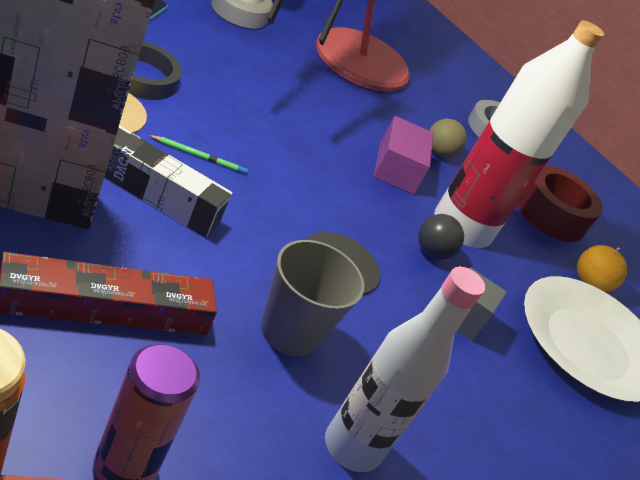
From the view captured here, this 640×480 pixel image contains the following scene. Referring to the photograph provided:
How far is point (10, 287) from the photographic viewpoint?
76.4 centimetres

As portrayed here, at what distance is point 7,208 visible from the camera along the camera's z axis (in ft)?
2.884

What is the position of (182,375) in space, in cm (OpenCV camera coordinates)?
(-10.1, 9.9, 63.8)

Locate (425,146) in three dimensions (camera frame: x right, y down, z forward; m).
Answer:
(0.143, -0.127, 1.181)

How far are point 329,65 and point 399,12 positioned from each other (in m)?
0.333

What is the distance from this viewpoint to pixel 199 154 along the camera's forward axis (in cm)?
105.6

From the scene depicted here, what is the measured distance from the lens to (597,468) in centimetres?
92.9

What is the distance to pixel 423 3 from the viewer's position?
168.1 centimetres

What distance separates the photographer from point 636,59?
398.0cm

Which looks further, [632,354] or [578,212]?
[578,212]

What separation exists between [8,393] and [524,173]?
2.290 feet

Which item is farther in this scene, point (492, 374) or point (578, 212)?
point (578, 212)

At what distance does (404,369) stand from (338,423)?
0.112 m

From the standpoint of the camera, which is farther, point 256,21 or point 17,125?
point 256,21

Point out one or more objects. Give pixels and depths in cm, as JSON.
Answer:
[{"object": "box", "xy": [166, 183], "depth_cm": 94.0}, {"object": "cup", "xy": [317, 281], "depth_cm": 90.3}]

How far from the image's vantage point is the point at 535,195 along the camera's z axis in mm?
1228

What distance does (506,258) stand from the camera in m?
1.153

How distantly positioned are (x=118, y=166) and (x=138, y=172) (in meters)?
0.025
